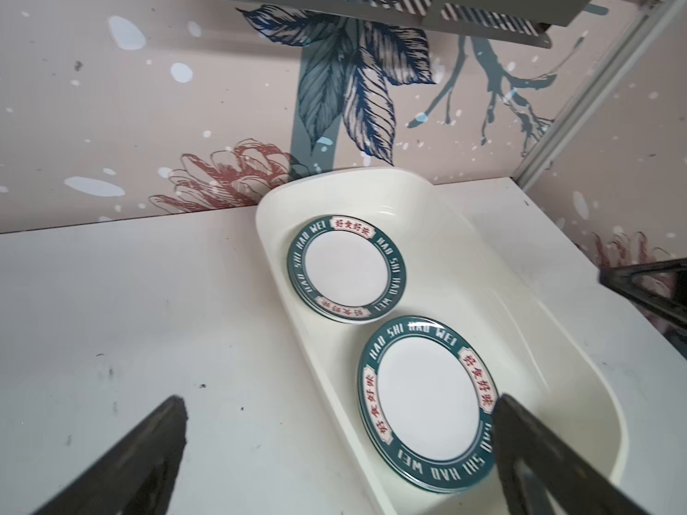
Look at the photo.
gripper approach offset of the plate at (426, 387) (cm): 21
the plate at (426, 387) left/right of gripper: right
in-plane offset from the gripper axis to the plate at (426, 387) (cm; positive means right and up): [12, -26]
